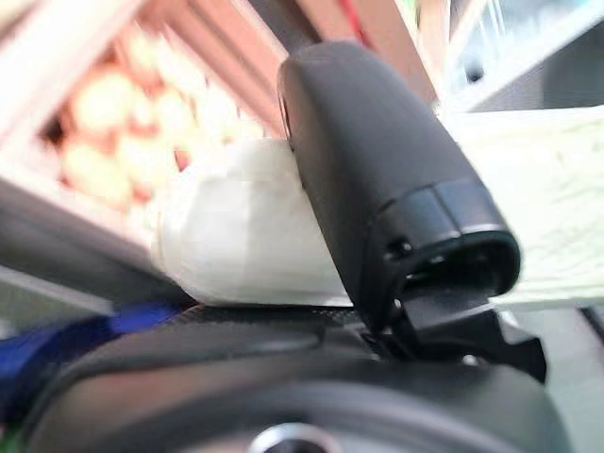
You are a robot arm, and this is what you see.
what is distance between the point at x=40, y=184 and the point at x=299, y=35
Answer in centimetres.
40.7 centimetres
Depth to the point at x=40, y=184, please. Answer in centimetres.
23.3 centimetres
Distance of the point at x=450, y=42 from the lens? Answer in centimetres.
60.4 centimetres
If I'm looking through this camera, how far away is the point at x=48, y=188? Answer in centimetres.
23.8 centimetres
